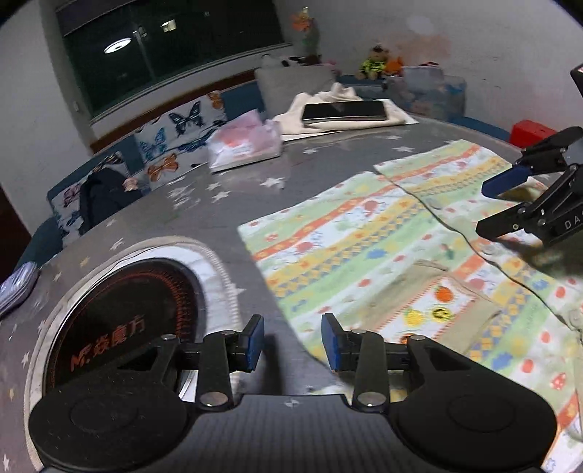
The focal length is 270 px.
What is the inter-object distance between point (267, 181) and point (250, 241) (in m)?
0.133

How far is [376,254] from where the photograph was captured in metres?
0.198

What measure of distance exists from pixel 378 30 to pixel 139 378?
6.886 ft

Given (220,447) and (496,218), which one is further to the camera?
(496,218)

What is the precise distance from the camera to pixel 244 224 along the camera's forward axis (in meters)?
0.277

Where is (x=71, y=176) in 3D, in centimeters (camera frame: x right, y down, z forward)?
(-144.6, -51.9, 126.8)

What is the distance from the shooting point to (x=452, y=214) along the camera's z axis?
20.9cm

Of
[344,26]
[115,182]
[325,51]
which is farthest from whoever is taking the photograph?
[325,51]

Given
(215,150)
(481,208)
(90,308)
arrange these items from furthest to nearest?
(215,150) → (90,308) → (481,208)

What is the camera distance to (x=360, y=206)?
0.248 m

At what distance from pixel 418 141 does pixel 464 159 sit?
0.097 meters

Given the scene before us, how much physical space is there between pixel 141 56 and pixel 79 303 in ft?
8.341

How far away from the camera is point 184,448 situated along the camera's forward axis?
0.042 m

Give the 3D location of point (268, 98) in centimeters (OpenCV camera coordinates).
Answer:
(-16.1, -105.0, 158.0)

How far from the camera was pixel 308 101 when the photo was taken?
0.516 meters

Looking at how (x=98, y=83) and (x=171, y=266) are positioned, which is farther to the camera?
(x=98, y=83)

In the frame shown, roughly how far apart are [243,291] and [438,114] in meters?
1.469

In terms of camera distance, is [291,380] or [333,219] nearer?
[291,380]

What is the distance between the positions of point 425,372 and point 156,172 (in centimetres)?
170.5

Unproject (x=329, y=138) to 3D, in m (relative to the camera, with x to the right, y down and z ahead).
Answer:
(0.063, -0.202, 0.430)

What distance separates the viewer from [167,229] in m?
0.328

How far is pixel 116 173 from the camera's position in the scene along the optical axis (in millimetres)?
1126

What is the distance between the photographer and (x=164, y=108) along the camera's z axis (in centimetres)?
158.4
